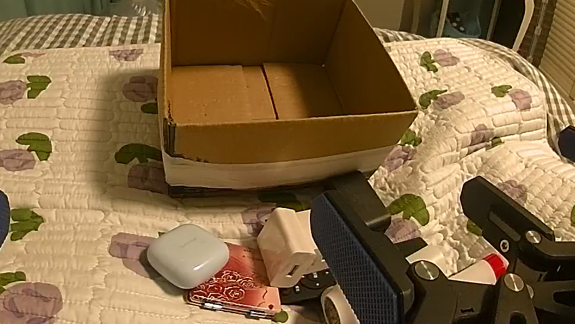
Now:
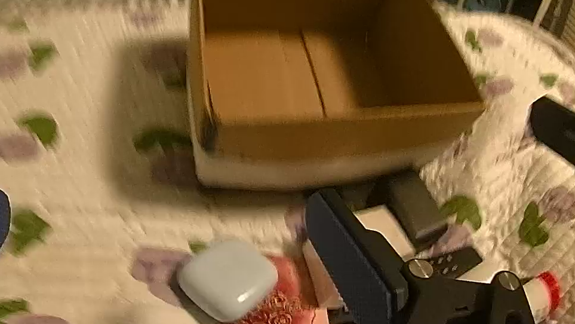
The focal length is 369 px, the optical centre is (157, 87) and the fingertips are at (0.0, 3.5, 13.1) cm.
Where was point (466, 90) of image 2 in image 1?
[404, 101]
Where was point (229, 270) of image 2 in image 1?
[188, 246]
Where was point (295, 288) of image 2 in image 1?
[248, 269]
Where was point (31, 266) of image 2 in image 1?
[28, 248]
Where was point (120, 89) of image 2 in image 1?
[104, 113]
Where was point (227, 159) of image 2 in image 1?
[188, 163]
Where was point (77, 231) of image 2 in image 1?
[66, 222]
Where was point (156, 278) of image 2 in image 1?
[129, 256]
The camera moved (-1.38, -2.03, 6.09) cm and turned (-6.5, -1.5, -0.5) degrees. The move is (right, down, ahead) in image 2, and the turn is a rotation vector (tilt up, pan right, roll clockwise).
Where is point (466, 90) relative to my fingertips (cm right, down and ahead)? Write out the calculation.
Same point in image 1: (404, 101)
Lens distortion: too large to triangulate
Depth ≈ 21.5 cm
Right of the camera ≈ 24.5 cm
Down from the camera ≈ 0.2 cm
From the fingertips = (right, down, depth) − fingertips = (24.5, 0.2, 21.5) − (0.0, 3.5, 13.1) = (24.5, -3.3, 8.4) cm
Between the fingers? no
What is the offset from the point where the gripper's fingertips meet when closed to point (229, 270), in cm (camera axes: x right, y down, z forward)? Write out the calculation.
Same point in image 1: (188, 246)
Lens distortion: too large to triangulate
Depth ≈ 18.4 cm
Right of the camera ≈ 4.0 cm
Down from the camera ≈ 10.1 cm
From the fingertips = (right, down, depth) − fingertips = (4.0, 10.1, 18.4) − (0.0, 3.5, 13.1) = (4.0, 6.6, 5.3) cm
Between the fingers? no
